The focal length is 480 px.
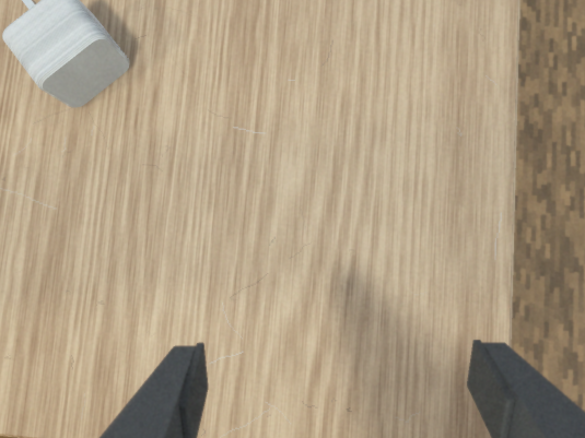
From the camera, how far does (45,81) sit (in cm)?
24.2

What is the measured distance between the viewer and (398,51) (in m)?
0.27

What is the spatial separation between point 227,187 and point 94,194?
0.255ft

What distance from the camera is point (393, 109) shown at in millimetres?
268

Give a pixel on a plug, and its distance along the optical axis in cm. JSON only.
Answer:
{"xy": [65, 48], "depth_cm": 24.0}

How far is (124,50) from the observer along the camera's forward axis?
0.28 m

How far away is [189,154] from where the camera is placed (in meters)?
0.27

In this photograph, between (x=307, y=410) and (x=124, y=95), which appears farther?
(x=124, y=95)

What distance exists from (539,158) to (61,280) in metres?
0.99

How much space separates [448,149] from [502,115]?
0.04 metres

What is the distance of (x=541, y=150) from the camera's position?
39.79 inches

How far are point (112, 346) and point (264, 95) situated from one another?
0.539 feet

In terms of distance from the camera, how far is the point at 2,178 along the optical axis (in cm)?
28.1

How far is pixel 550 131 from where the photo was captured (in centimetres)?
101.3

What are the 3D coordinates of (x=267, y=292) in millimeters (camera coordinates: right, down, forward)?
(-14, 40, 264)

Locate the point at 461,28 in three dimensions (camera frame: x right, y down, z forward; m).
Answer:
(0.096, -0.108, 0.269)
